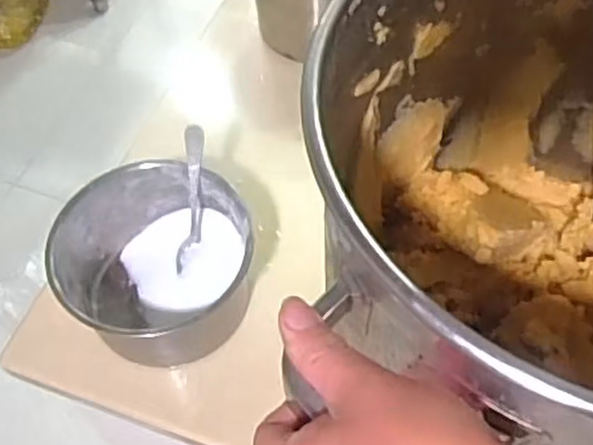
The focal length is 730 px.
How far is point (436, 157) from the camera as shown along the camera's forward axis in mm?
544

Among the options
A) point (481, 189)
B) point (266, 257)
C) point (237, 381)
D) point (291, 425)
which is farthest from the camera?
point (266, 257)

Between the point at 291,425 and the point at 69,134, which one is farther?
the point at 69,134

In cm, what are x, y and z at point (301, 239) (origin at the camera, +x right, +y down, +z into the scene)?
(0.4, 1.5, 64.9)

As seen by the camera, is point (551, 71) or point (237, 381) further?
point (237, 381)

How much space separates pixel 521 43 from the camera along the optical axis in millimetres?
480

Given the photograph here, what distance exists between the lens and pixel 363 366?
0.287 metres

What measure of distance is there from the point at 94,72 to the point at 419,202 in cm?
162.2

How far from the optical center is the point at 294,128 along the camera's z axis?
70.2cm

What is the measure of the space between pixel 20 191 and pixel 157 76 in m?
0.472

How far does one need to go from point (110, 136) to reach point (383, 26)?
1672 millimetres

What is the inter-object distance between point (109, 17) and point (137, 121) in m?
0.289

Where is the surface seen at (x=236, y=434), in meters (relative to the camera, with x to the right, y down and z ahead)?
(-0.046, 0.163, 0.553)

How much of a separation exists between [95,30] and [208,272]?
1.533 metres

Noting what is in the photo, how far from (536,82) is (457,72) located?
6.1 centimetres

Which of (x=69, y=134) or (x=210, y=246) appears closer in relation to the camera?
(x=210, y=246)

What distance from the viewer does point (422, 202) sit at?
51.7 centimetres

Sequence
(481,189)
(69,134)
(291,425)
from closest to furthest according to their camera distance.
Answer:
(291,425) → (481,189) → (69,134)

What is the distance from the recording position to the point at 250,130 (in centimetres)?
71.3

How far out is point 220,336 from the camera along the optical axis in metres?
0.597

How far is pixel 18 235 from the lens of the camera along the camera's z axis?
71.84 inches

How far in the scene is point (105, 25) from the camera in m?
1.967

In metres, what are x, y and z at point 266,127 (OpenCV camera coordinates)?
(-0.029, -0.092, 0.711)
